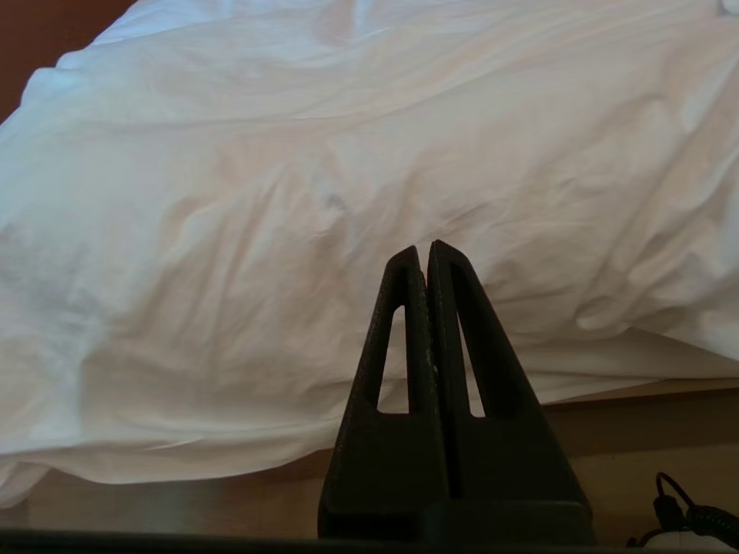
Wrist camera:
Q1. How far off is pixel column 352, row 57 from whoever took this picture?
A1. ~51.3 cm.

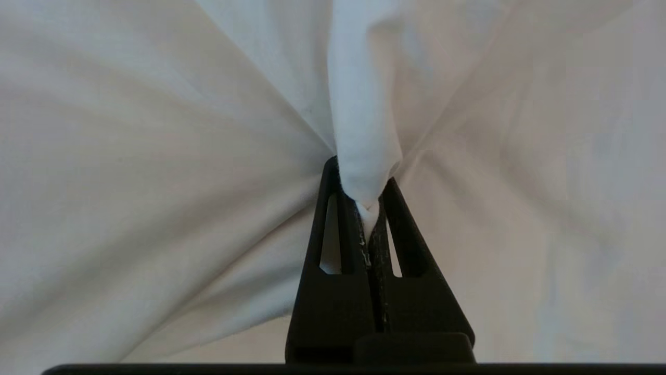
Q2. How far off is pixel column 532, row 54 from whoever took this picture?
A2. ~14.2 cm.

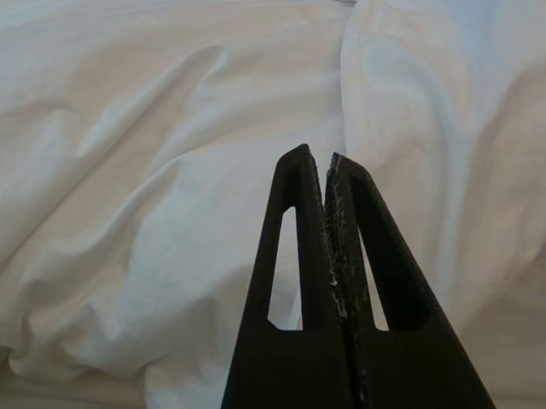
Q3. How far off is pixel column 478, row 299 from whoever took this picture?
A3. ~26.8 cm.

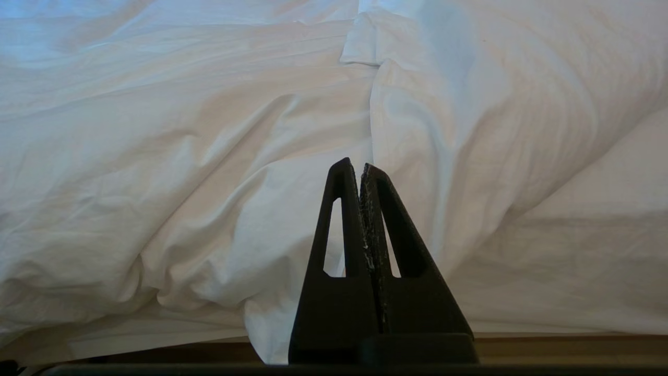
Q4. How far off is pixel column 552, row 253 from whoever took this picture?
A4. ~36.5 cm.

